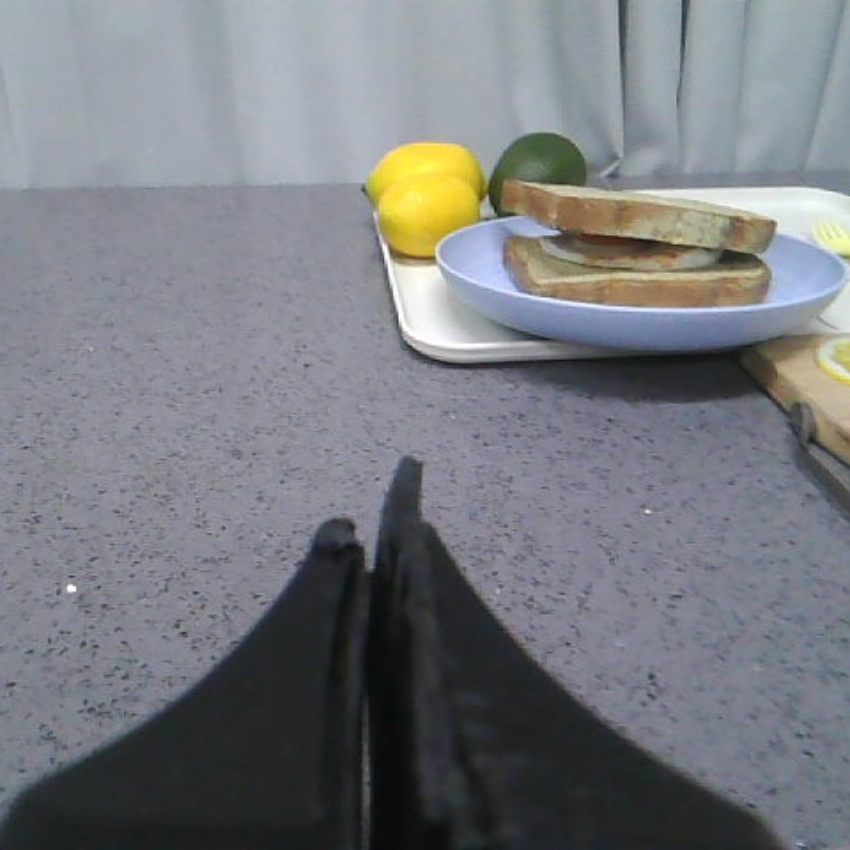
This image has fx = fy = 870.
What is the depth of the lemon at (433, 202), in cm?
59.8
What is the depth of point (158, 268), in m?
0.597
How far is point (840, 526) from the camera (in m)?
0.347
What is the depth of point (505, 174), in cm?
63.1
